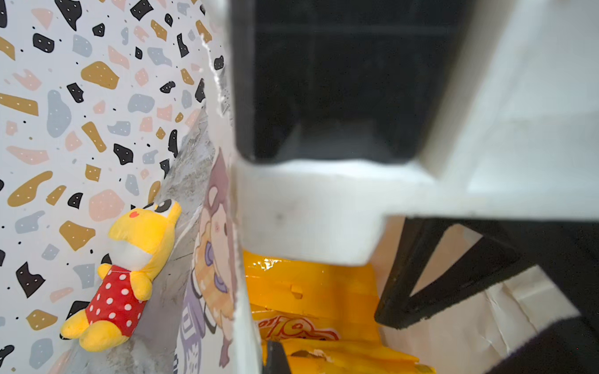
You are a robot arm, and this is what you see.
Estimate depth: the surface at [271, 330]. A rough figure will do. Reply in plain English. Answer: 7 inches or so.
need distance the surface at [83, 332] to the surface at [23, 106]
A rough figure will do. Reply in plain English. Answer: They're about 12 inches apart.
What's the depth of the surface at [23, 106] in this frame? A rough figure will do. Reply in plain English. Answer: I'd estimate 15 inches.
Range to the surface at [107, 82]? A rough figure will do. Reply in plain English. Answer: It's roughly 19 inches from the lens.
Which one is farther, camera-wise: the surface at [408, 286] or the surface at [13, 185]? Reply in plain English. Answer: I'd go with the surface at [13, 185].
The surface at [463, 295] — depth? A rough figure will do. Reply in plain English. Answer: It's about 5 inches away.
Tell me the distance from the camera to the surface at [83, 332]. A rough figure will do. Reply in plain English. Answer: Looks like 13 inches.
